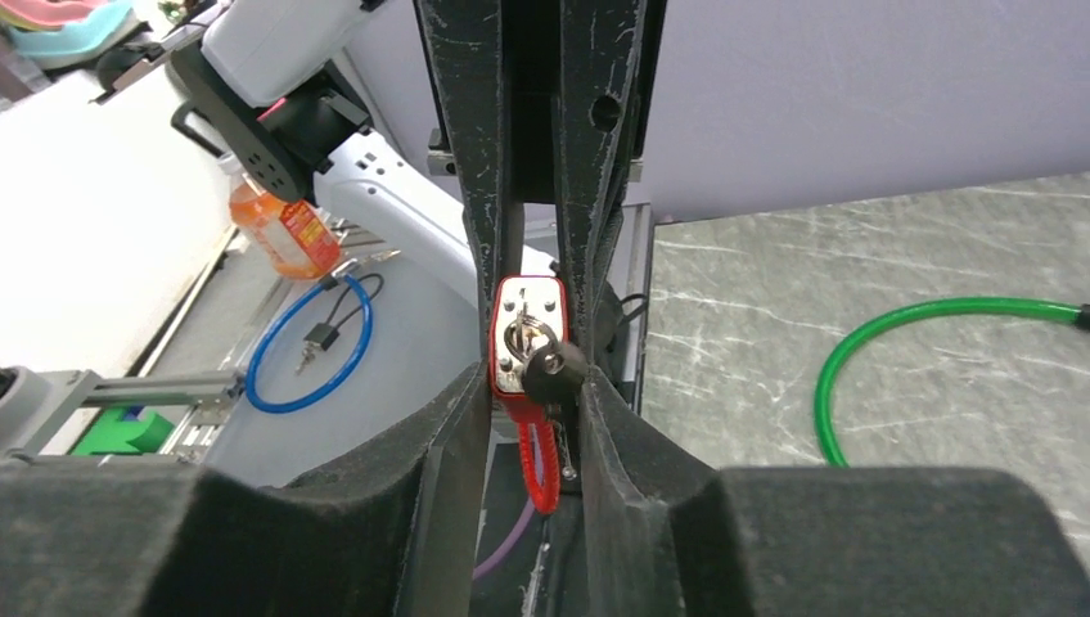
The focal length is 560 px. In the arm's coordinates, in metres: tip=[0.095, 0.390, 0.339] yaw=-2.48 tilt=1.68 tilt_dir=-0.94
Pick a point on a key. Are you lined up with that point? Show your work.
Key: pixel (558, 369)
Spot straight below the gripper: (533, 376)
Gap right in the image: about 0.012 m
Gap up in the image: about -0.013 m
Image right, in the arm's axes = (cos(yaw), sin(yaw)) = (cos(-2.48), sin(-2.48)) = (-0.789, -0.614)
Image up, in the arm's axes = (-sin(yaw), cos(yaw)) = (0.614, -0.789)
Move = gap right * image right + gap up * image up = 0.012 * (-0.789, -0.614) + (-0.013) * (0.614, -0.789) = (-0.017, 0.003) m
New position = tip + move = (0.095, 0.390) + (-0.017, 0.003) = (0.078, 0.393) m
Length of the move = sqrt((-0.017)^2 + 0.003^2) = 0.017 m
Lined up (within 0.02 m)? 0.017 < 0.02, so yes
